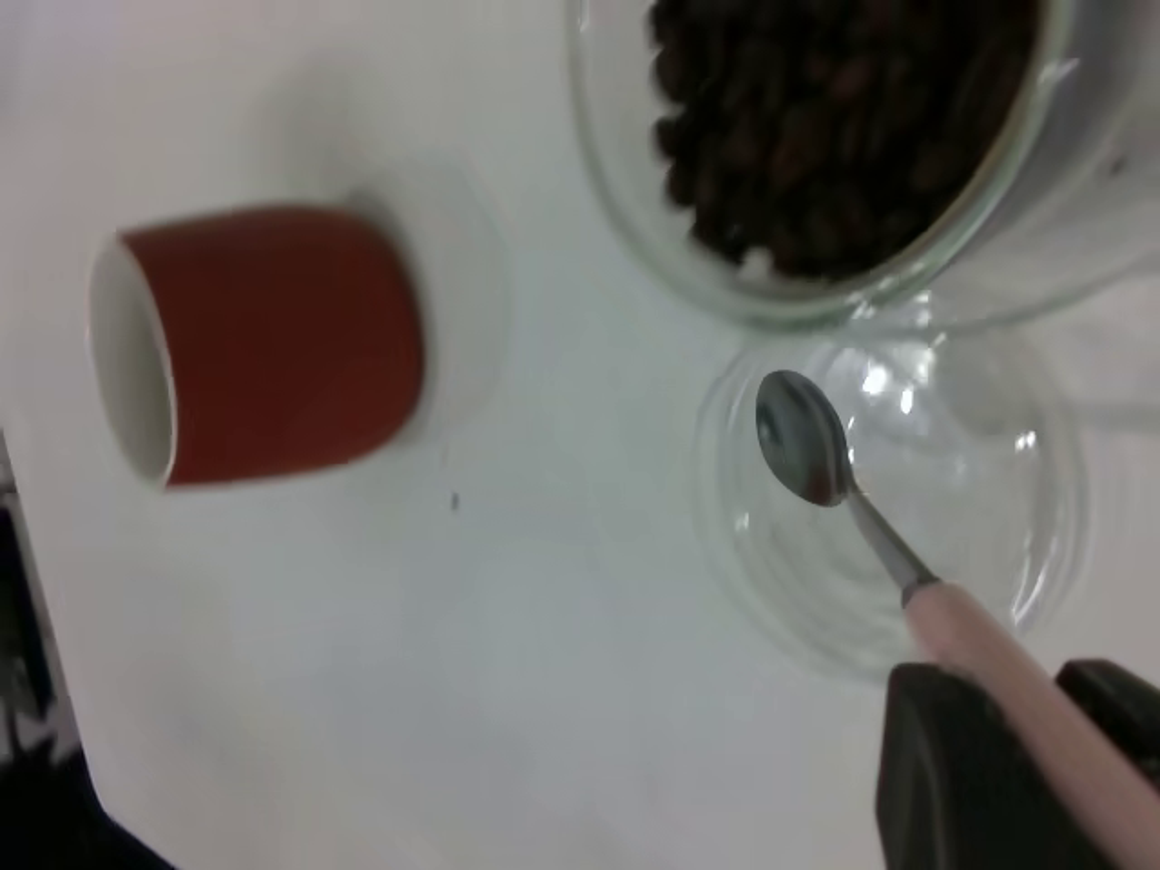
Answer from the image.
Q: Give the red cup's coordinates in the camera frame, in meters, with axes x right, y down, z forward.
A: (-0.095, -0.032, 0.337)
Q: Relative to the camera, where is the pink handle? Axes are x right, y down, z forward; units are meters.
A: (0.055, 0.036, 0.113)
